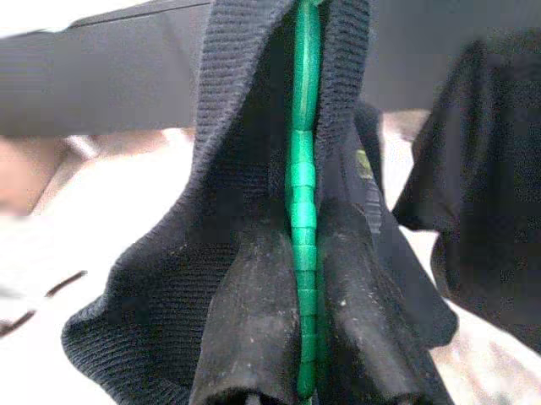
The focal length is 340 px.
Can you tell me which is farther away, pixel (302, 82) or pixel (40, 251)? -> pixel (40, 251)
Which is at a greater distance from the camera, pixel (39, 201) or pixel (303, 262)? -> pixel (39, 201)
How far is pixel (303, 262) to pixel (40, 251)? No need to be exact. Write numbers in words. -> one hundred sixteen centimetres
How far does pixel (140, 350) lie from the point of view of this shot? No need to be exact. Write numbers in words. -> nine centimetres
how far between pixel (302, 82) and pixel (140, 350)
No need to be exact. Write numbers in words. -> eight centimetres
